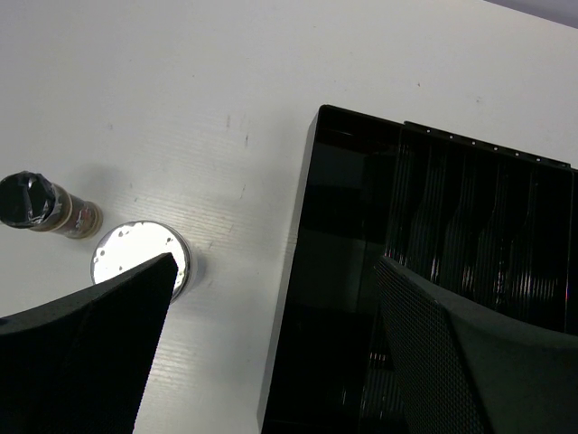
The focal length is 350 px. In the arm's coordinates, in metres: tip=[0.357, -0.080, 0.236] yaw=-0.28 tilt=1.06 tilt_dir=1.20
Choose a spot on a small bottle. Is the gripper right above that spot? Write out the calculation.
Small bottle: pixel (34, 203)
Going straight down, the gripper lands at: (248, 273)
Offset right in the picture ~ -0.156 m
Offset up in the picture ~ 0.044 m
Picture right, in the arm's axes = (cos(yaw), sin(yaw)) = (cos(-0.28), sin(-0.28)) = (0.961, -0.276)
Picture up, in the arm's axes = (-sin(yaw), cos(yaw)) = (0.276, 0.961)
Move = offset right * picture right + offset up * picture up = -0.156 * (0.961, -0.276) + 0.044 * (0.276, 0.961) = (-0.138, 0.085) m
Goal = tip + move = (0.357, -0.080) + (-0.138, 0.085) = (0.219, 0.005) m
Distance to move = sqrt((-0.138)**2 + 0.085**2) = 0.162 m
Lined up (within 0.02 m)? 0.162 >= 0.02, so no
